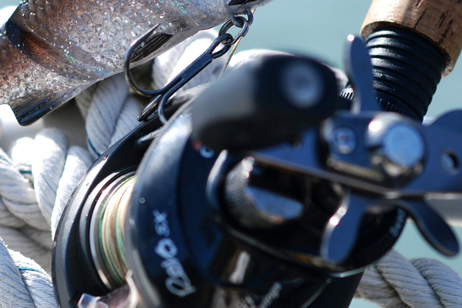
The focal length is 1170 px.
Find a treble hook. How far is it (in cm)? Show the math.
Position in the image: (189, 69)
Endpoints: (140, 93), (252, 17)
Size in the image = √((252 − 140)² + (93 − 17)²) = 135 px
True size ≈ 3.9 cm
Distance from the camera = focal length × true size / size in the image = 1170 × 3.9 / 135 = 33.8 cm
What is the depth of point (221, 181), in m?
0.26
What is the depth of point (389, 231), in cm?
26.4
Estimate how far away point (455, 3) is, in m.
0.36
